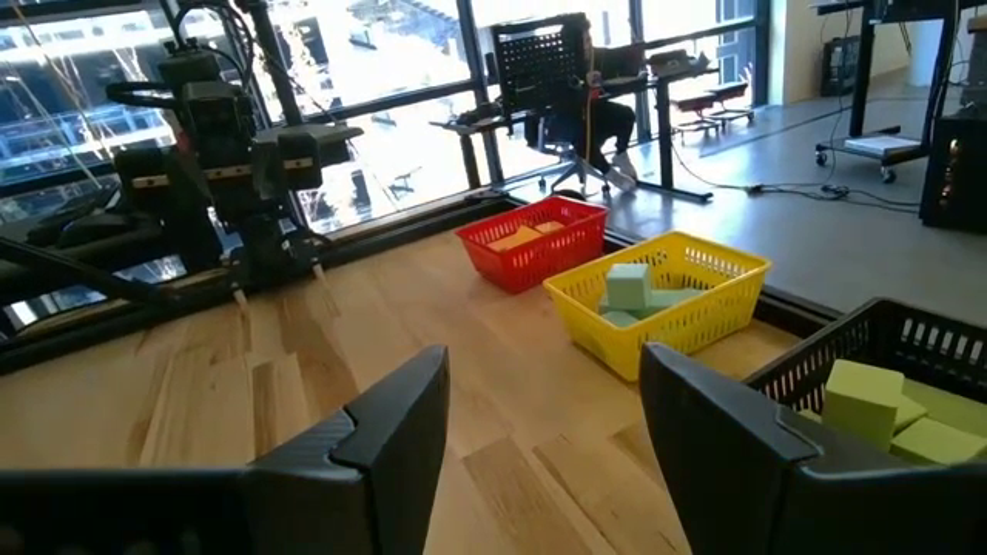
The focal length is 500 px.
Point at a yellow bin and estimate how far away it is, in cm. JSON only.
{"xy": [694, 262], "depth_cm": 46.5}
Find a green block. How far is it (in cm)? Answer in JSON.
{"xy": [861, 386], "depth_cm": 25.1}
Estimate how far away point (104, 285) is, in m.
0.614
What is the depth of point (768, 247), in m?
2.455
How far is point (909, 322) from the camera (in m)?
0.316
